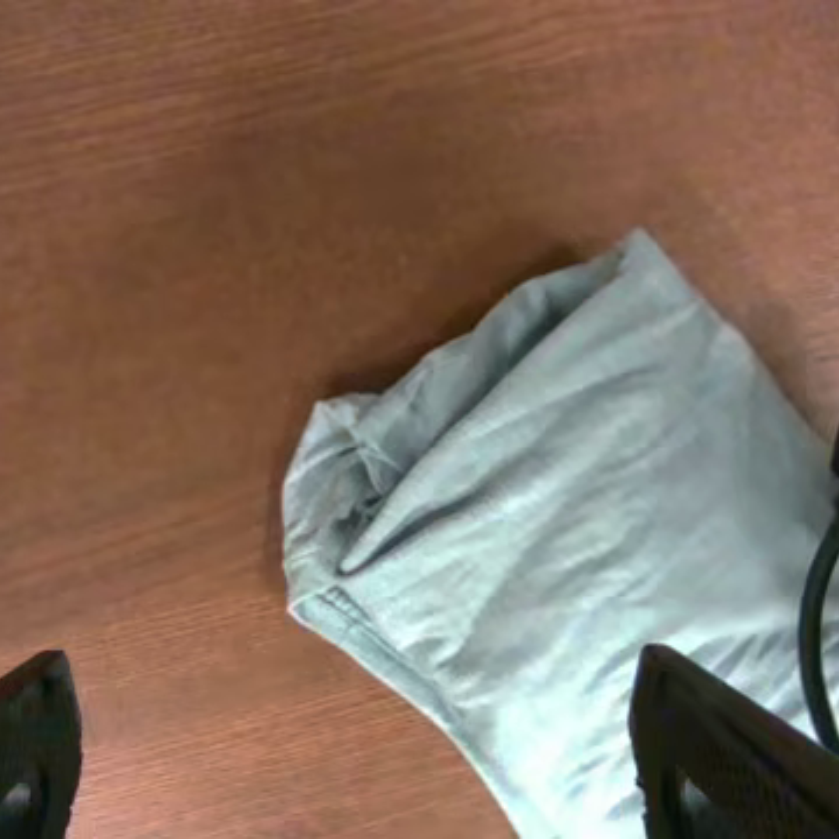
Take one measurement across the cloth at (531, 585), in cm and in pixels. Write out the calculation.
Actual size ≈ 19.1 cm
Endpoints: (381, 678), (800, 422)
Apparent size = sqrt((800 - 381)^2 + (678 - 422)^2) = 491 px
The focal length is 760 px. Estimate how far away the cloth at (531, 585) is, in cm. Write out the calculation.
Distance from the camera = focal length * actual size / apparent size = 760 * 19.1 / 491 = 29.6 cm
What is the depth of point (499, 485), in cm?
28.5
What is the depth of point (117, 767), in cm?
29.4
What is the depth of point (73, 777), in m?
0.095
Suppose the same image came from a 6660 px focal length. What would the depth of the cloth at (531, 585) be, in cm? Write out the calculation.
Distance from the camera = focal length * actual size / apparent size = 6660 * 19.1 / 491 = 259.1 cm
